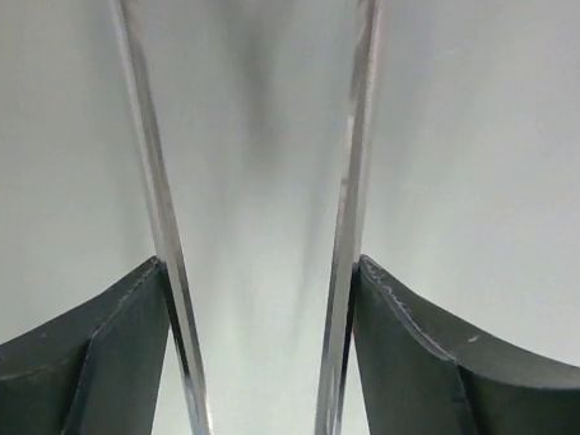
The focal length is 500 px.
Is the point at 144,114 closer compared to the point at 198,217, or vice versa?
the point at 144,114

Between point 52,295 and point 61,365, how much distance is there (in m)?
0.156

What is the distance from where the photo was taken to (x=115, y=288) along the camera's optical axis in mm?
113

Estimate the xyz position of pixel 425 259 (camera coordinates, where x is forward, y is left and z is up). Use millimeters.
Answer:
(213, -56, -17)

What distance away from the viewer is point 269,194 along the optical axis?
7.60 inches

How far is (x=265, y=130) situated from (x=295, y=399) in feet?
0.461

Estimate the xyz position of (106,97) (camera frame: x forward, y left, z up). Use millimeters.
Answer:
(170, 65, 42)

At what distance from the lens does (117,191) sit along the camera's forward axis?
0.617 ft

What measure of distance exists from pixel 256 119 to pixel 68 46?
0.069 meters

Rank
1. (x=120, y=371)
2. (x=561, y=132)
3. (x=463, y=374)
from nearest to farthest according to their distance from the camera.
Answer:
(x=463, y=374) < (x=120, y=371) < (x=561, y=132)

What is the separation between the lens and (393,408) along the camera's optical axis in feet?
0.336

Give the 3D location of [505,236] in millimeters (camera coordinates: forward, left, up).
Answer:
(210, -88, -8)

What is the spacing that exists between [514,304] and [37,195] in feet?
0.679

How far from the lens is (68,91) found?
0.168 metres

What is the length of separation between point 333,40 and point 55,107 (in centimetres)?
10.0

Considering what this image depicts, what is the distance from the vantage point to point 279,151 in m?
0.185

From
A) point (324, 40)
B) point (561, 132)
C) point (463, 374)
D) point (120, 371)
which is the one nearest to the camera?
point (463, 374)

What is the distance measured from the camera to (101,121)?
6.86 inches

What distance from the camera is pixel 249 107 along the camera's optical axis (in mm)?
176

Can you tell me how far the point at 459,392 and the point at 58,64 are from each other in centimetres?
15.8

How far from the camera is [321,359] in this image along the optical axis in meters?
0.237

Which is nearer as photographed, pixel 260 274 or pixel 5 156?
pixel 5 156

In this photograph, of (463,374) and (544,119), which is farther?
(544,119)
